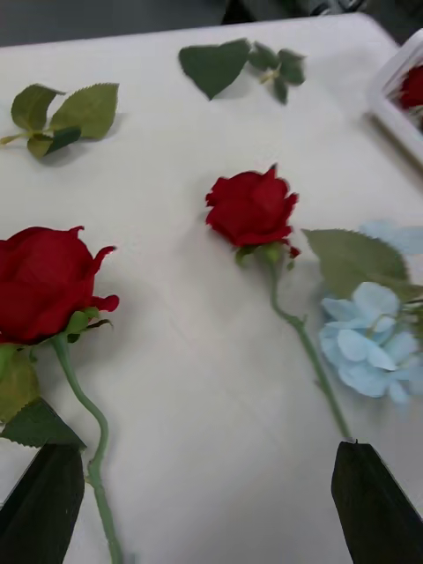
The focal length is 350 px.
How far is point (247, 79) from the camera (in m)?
0.470
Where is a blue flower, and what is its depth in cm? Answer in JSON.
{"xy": [366, 344], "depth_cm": 28.4}
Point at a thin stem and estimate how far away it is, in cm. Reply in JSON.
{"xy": [59, 344], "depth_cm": 20.4}
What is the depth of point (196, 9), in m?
2.021
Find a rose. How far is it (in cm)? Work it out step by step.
Location: (40, 280)
Edges: (59, 231), (59, 331)
Size in pixels = 331 − 231 = 100 px
Physical size ≈ 5.4 cm
Depth = focal length × physical size ÷ size in pixels = 350 × 5.4 ÷ 100 = 18.9 cm
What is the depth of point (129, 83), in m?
0.370
